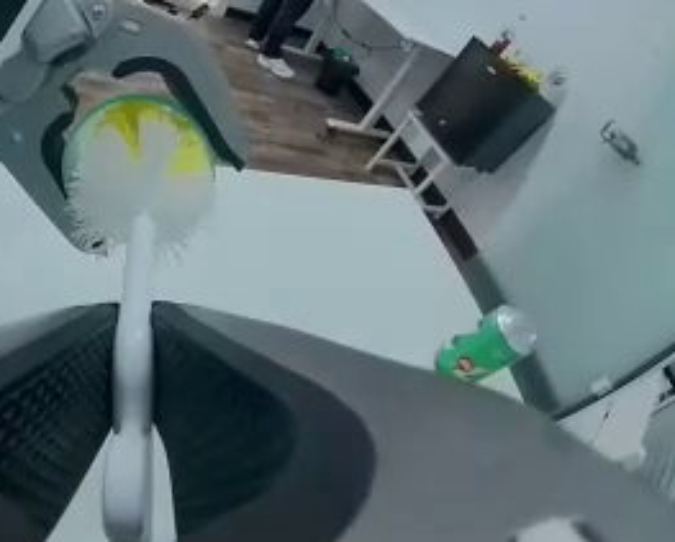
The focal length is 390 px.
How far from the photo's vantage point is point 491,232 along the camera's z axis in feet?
7.73

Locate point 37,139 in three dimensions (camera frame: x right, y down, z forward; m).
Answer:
(-0.121, -0.047, 0.121)

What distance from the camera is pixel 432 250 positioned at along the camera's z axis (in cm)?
73.3

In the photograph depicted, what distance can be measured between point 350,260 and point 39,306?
405mm

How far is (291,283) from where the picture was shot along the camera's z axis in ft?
1.63

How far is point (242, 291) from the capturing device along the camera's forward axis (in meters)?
0.45

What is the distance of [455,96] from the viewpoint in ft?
6.57

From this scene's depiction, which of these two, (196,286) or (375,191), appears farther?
(375,191)

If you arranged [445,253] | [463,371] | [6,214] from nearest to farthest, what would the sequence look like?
[6,214]
[463,371]
[445,253]

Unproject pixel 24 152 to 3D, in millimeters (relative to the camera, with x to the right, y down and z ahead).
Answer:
(-127, -41, 120)

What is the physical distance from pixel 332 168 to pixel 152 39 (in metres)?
2.16

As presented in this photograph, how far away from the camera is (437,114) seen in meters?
2.09

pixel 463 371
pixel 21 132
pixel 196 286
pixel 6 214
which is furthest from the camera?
pixel 463 371

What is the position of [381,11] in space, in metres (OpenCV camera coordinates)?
(0.377, -1.430, 2.055)

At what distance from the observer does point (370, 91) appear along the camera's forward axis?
109.78 inches

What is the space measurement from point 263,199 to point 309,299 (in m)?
0.15

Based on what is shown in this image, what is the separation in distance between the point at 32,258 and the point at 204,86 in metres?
0.29

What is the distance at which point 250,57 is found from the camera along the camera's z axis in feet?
8.07

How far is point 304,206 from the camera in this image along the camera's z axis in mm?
587

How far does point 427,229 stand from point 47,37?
720 mm

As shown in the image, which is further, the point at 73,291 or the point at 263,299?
the point at 263,299

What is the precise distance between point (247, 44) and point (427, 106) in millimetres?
1435
